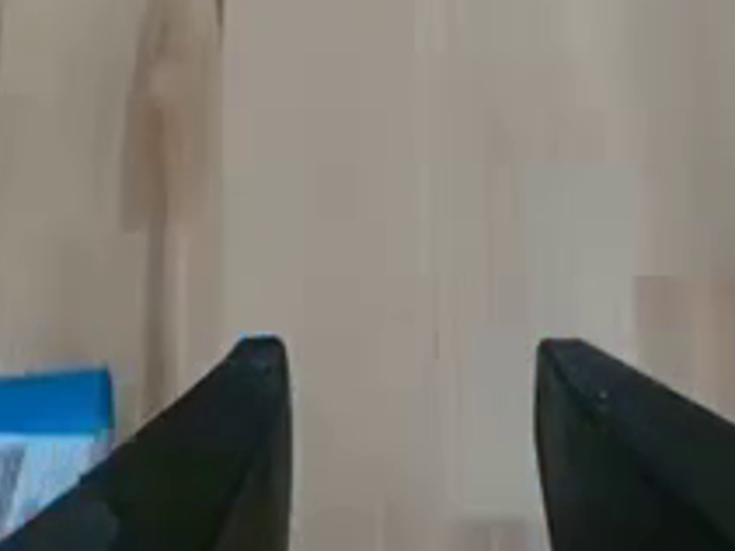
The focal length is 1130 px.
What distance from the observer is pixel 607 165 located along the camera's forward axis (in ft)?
0.814

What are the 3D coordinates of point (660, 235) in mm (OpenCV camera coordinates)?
(62, -9, 243)

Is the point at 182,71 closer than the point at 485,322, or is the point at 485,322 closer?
the point at 485,322

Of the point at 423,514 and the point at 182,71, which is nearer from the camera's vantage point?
the point at 423,514

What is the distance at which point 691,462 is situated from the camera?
80 millimetres

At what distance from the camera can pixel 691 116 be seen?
25.0 cm

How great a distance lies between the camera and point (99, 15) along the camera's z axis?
0.267 metres

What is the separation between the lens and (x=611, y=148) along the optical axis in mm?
249

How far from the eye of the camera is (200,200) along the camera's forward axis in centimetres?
25.1

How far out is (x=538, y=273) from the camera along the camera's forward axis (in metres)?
0.242

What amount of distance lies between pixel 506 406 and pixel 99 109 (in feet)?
0.376

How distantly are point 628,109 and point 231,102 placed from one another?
9.0 cm

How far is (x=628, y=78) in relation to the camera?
0.832 feet

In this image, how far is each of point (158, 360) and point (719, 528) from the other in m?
0.183

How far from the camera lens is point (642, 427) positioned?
0.086 meters

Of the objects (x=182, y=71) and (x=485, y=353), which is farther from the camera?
(x=182, y=71)

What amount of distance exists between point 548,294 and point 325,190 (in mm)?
53

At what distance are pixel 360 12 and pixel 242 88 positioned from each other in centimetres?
3.3

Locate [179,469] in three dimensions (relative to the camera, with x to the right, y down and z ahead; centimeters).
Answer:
(-1.3, 1.3, 7.7)

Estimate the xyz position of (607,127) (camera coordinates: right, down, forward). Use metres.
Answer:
(0.053, -0.033, 0.251)
